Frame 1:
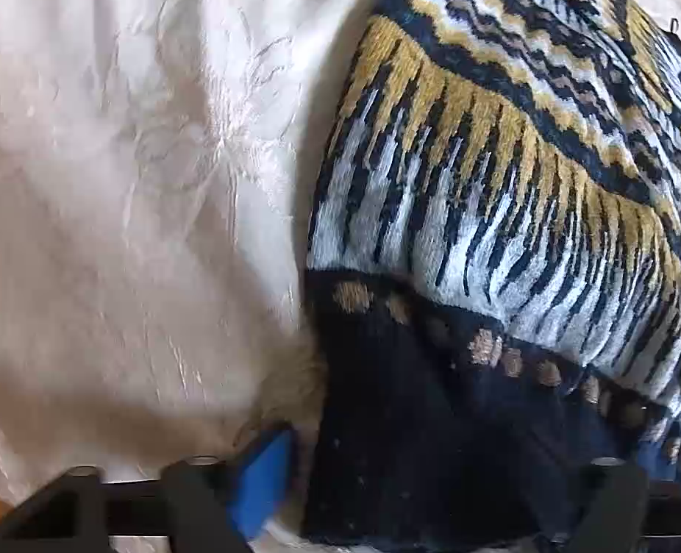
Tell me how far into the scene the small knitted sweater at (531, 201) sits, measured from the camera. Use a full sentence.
In this image, the depth of the small knitted sweater at (531, 201) is roughly 19.1 cm.
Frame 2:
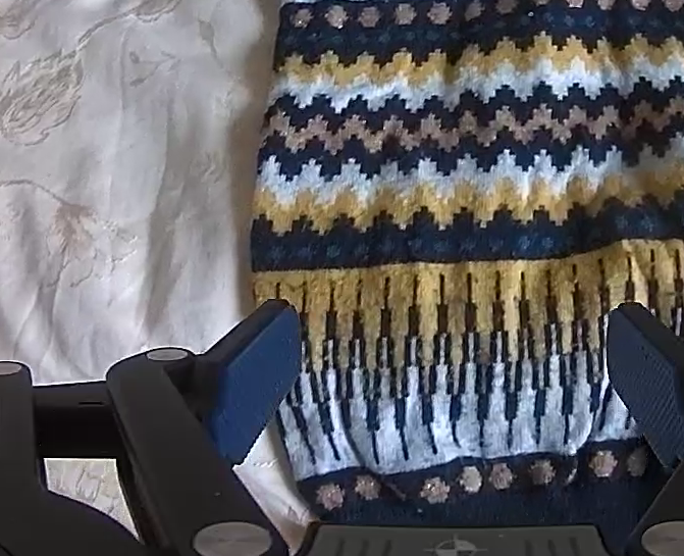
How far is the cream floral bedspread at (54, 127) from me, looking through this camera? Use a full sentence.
The image puts the cream floral bedspread at (54, 127) at a depth of 38.7 cm.
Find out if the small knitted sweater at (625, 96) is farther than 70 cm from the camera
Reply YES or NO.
NO
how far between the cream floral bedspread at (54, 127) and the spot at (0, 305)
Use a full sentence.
The 3D distance between the cream floral bedspread at (54, 127) and the spot at (0, 305) comes to 10.0 cm.
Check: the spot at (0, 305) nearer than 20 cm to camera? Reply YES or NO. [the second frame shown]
NO
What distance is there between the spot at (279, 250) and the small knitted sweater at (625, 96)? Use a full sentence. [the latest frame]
The actual distance between the spot at (279, 250) and the small knitted sweater at (625, 96) is close to 18.3 cm.
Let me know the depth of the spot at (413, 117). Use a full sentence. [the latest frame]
Measured from the camera, the spot at (413, 117) is 35.7 cm away.
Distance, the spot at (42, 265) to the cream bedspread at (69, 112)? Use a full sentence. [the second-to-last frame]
The spot at (42, 265) and the cream bedspread at (69, 112) are 4.1 cm apart.
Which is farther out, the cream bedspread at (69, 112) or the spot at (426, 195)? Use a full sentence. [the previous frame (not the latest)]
Between the cream bedspread at (69, 112) and the spot at (426, 195), the more distant from the lens is the spot at (426, 195).
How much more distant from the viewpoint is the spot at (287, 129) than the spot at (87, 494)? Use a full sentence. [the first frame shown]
The camera's distance to the spot at (287, 129) is greater than its distance to the spot at (87, 494) by 7.8 cm.
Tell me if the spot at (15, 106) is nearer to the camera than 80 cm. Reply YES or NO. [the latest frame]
YES
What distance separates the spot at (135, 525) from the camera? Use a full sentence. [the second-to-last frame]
Measured from the camera, the spot at (135, 525) is 8.7 cm away.
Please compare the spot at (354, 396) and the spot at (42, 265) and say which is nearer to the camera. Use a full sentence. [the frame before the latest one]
Weighing the spot at (354, 396) against the spot at (42, 265) for camera distance, the nearer is the spot at (42, 265).
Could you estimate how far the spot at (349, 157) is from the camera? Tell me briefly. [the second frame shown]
The scene depth at the spot at (349, 157) is 35.2 cm.
